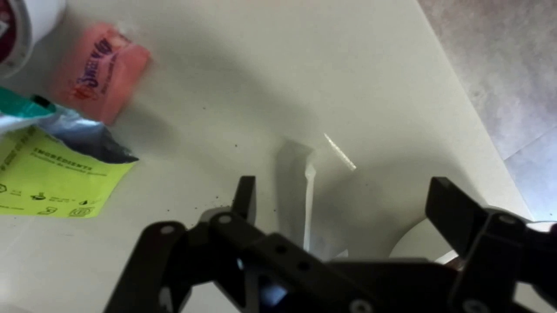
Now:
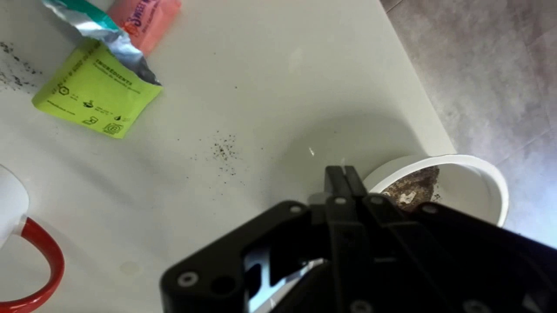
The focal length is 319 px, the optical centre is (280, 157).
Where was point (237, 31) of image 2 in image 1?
[232, 78]
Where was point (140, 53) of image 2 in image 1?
[99, 124]
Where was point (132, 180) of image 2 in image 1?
[118, 257]
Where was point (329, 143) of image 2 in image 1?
[359, 197]
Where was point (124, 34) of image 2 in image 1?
[68, 112]
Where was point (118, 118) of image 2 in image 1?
[84, 202]
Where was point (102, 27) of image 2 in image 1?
[23, 118]
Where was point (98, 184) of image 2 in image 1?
[77, 265]
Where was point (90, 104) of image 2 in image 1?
[41, 196]
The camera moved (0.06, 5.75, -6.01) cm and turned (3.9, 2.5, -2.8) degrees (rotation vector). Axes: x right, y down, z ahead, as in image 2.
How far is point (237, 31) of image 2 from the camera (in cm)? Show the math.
Same point in image 1: (232, 78)
Lens distortion: small
Without the rotation = (232, 78) rotated by (-3.9, -2.5, 2.8) degrees = (222, 98)
Shift in y = 98 - 31 = 67 px
Pixels from centre = 98 - 157 = -59 px
Depth = (focal length · move down - pixels from centre · move ahead) / shift = (319 · 5.75 - (-59) · (-6.01)) / 67 = (1834.25 - 354.59) / 67 = 1479.66 / 67 = 22.1 cm
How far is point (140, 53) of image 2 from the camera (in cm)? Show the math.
Same point in image 1: (99, 124)
Lens distortion: small
Without the rotation = (99, 124) rotated by (-3.9, -2.5, 2.8) degrees = (83, 136)
Shift in y = 136 - 53 = 83 px
Pixels from centre = 136 - 157 = -21 px
Depth = (focal length · move down - pixels from centre · move ahead) / shift = (319 · 5.75 - (-21) · (-6.01)) / 83 = (1834.25 - 126.21) / 83 = 1708.04 / 83 = 20.6 cm
